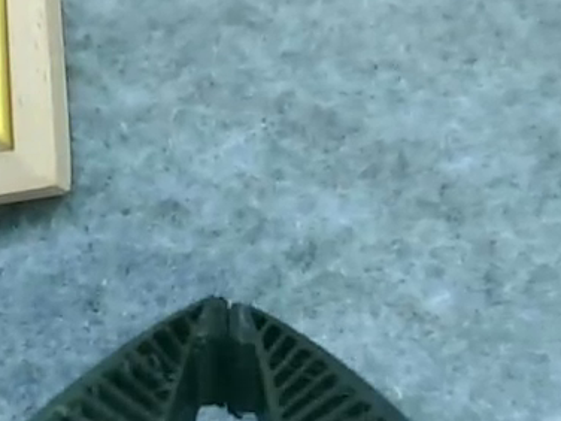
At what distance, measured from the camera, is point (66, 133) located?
0.489 ft

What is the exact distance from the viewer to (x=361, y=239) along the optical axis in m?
0.14

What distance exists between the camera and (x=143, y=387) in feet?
0.33

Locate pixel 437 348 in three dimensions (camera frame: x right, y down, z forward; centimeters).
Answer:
(3.1, 2.7, 13.6)

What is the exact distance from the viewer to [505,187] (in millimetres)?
139

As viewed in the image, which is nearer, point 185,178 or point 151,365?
point 151,365

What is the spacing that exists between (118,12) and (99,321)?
0.07 m

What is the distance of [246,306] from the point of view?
0.12m

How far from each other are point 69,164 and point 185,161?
0.086 feet

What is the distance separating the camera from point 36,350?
145 mm

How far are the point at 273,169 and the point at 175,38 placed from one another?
39 mm

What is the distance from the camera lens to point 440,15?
5.77 inches

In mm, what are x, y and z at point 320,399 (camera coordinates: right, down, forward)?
(6, 28, 99)

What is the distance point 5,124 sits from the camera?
146mm

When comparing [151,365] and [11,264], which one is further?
[11,264]

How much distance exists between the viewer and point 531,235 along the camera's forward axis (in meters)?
0.14

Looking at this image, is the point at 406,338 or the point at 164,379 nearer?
the point at 164,379

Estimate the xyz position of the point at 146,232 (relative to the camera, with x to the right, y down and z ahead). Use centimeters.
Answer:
(-2.9, 0.5, 14.7)

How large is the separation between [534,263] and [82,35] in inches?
4.42

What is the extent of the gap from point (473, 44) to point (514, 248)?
1.75 inches

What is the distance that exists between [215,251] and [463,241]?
5.2 centimetres
